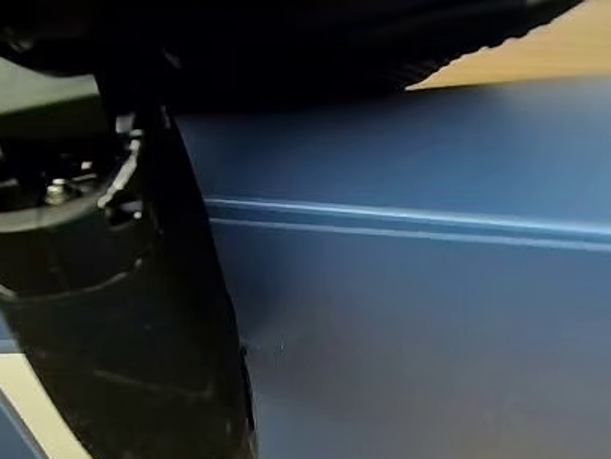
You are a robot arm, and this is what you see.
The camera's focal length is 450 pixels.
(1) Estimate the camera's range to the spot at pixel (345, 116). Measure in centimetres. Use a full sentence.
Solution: The spot at pixel (345, 116) sits 8.6 centimetres from the camera.
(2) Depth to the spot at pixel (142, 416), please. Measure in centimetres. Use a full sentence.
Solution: The spot at pixel (142, 416) lies at roughly 6.3 centimetres from the camera.
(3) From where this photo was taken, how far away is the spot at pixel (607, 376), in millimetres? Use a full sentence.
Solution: The spot at pixel (607, 376) is at a depth of 100 millimetres.
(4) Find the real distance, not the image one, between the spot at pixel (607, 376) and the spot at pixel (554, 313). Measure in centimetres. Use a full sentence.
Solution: The distance of the spot at pixel (607, 376) from the spot at pixel (554, 313) is about 2.5 centimetres.
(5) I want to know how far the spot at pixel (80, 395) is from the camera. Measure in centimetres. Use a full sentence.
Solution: Measured from the camera, the spot at pixel (80, 395) is 5.9 centimetres away.
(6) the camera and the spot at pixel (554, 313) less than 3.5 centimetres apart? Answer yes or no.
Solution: no
